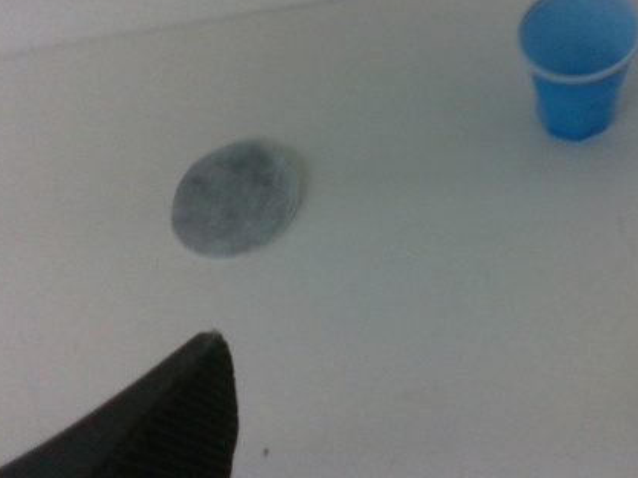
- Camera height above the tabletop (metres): 0.380
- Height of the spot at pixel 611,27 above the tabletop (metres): 0.068
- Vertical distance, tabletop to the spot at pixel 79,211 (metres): 0.000
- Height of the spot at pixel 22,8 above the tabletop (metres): 0.055
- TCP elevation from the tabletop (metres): 0.263
